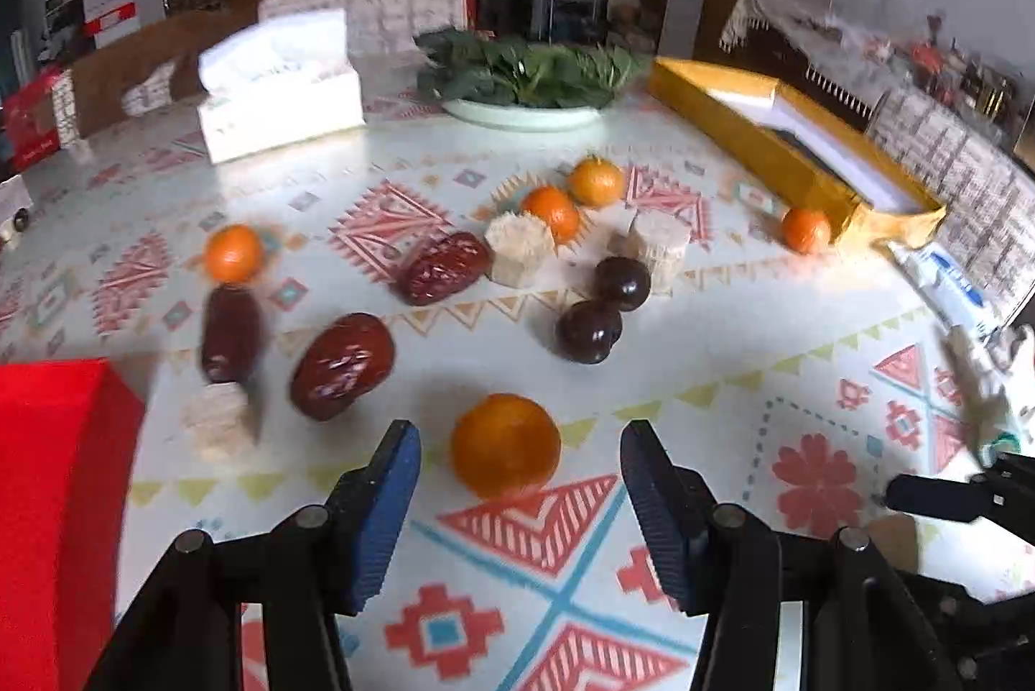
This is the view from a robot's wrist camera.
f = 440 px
[request] Which would be easier to squeeze onto a nearly full shelf, the small dark fruit near (621, 279) or the tissue box near (281, 110)?
[reply] The small dark fruit.
[request] If a short strip of tape had to go all the way around its width, which is it less likely to reach around, the tissue box near (281, 110) or the small dark fruit near (621, 279)?
[reply] The tissue box.
[request] The tissue box near (281, 110) sits toward which compass direction, east or west, if this photo was taken with the camera level and looking north?
[reply] West.
[request] Facing the same way as the lens, would the tissue box near (281, 110) be off to your right or left?
[reply] Left.
